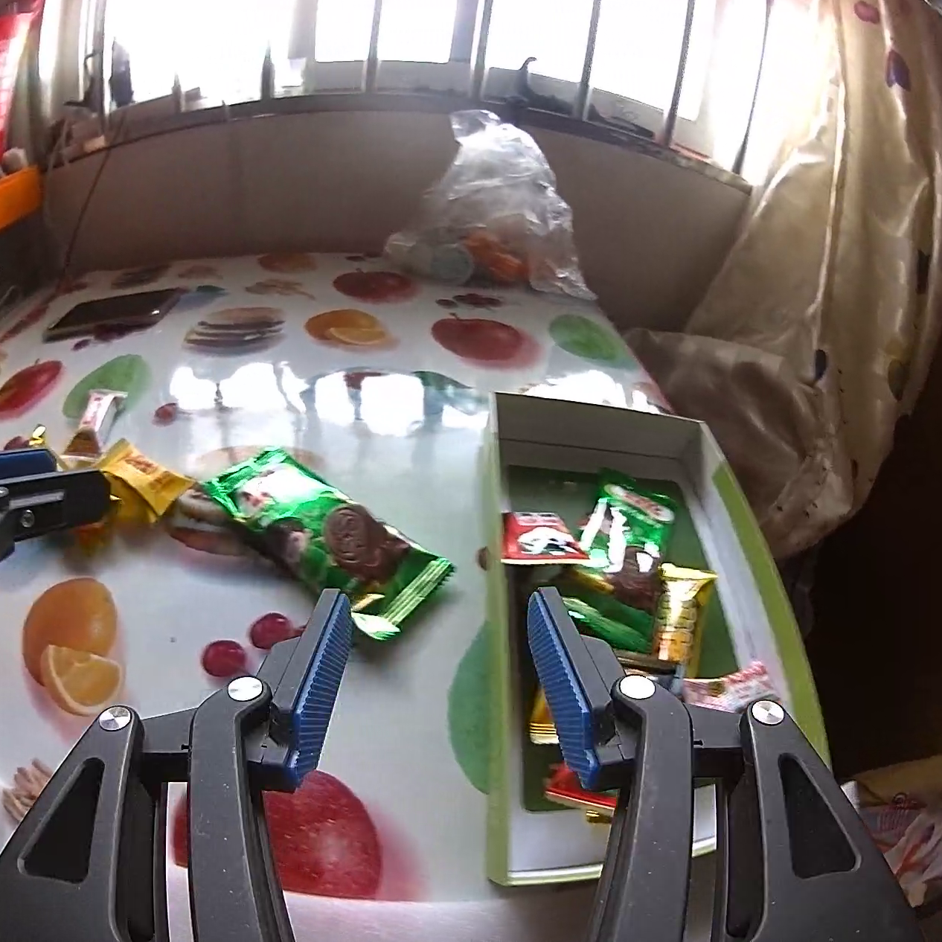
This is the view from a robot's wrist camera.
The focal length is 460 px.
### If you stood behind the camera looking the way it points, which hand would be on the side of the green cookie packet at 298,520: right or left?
left

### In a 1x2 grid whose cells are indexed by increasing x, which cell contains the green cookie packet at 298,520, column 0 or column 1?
column 0

